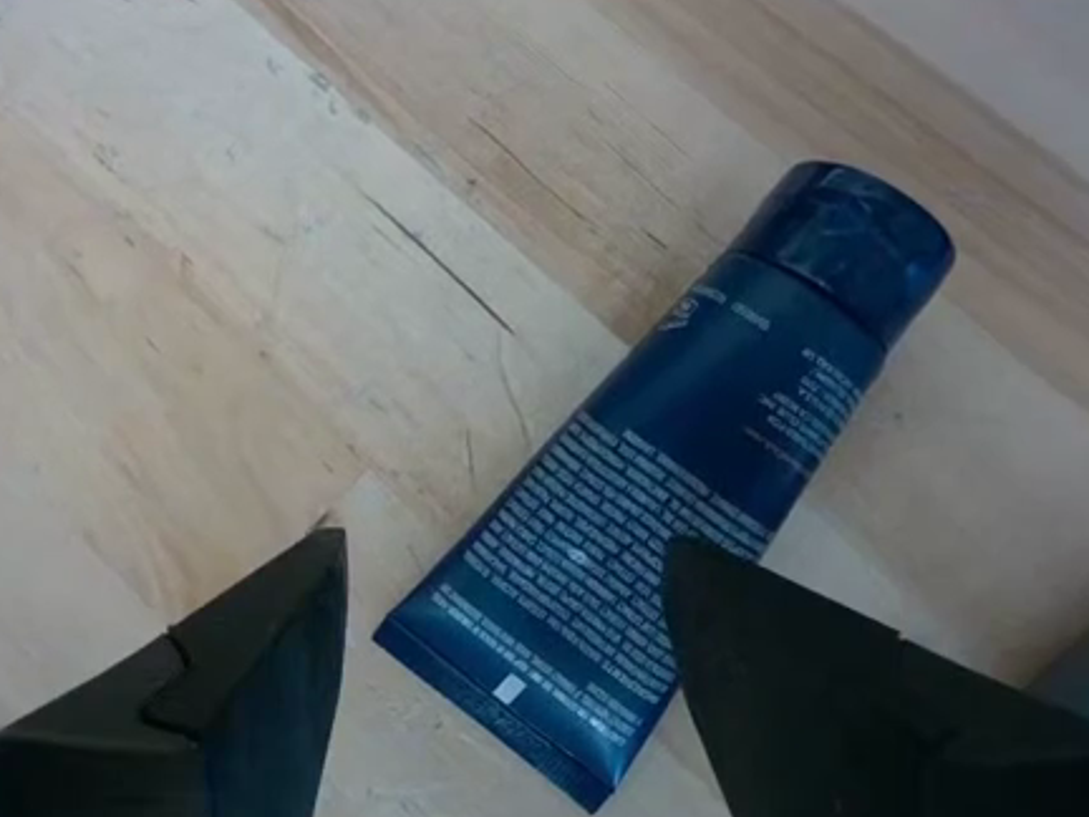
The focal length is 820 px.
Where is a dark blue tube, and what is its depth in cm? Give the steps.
Pixel: (679, 477)
Opposite edges: (483, 726), (904, 194)
Apparent size = sqrt((904 - 483)^2 + (726 - 194)^2) = 678 px
Real size ≈ 11.1 cm
Distance from the camera = focal length * real size / apparent size = 820 * 11.1 / 678 = 13.4 cm
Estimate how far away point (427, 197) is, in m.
0.167
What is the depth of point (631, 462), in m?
0.132
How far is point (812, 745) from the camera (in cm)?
7.2
